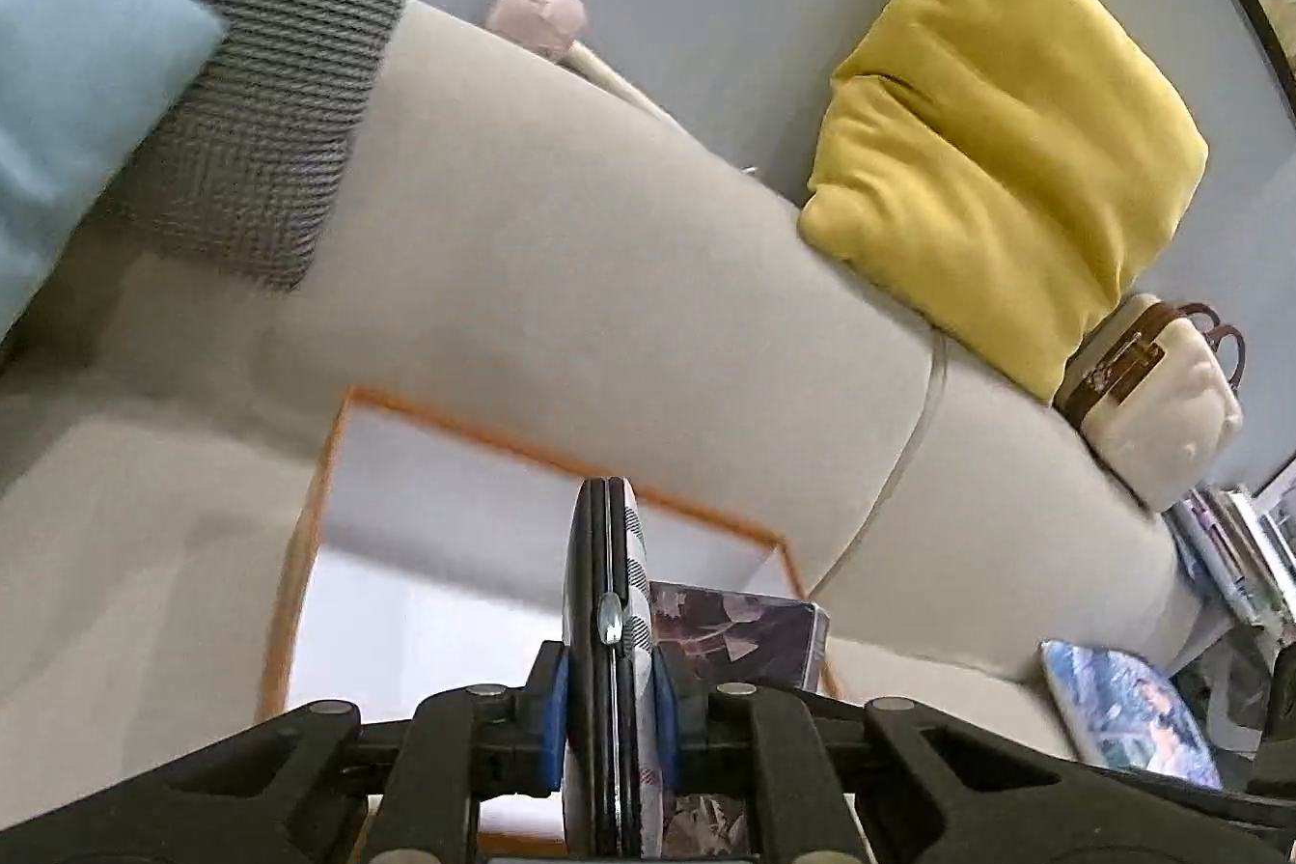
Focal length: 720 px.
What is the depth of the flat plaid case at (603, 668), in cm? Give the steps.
Actual size: about 1.5 cm
Endpoints: (568, 668), (653, 668)
Size in the image = 653 - 568 = 85 px
Distance = focal length * actual size / size in the image = 720 * 1.5 / 85 = 12.7 cm
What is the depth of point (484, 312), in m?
0.450
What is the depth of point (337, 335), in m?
0.429
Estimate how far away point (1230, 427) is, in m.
0.693
